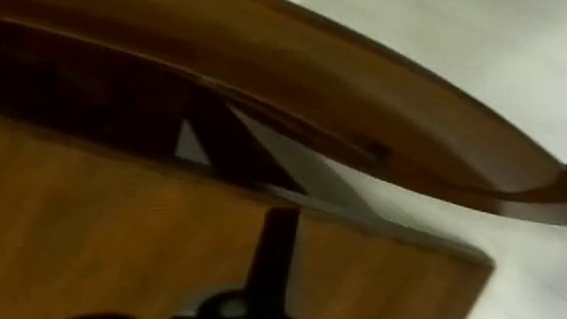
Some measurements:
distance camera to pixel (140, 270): 511 mm
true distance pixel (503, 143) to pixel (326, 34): 115 mm
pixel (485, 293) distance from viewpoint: 709 mm
